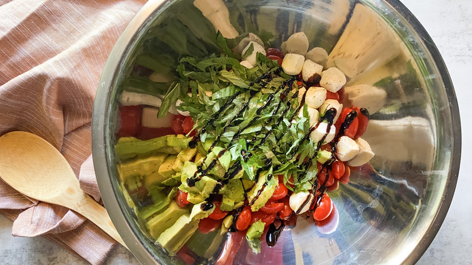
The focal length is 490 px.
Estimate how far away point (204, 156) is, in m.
0.49
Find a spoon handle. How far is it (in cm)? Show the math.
Location: (98, 216)
Endpoints: (81, 199), (128, 248)
Apparent span = √((128 − 81)² + (248 − 199)²) = 68 px
Physical span ≈ 7.2 cm
Distance = focal length × physical span ÷ apparent span = 490 × 7.2 ÷ 68 = 51.9 cm
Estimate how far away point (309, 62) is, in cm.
50.0
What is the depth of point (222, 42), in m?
0.49
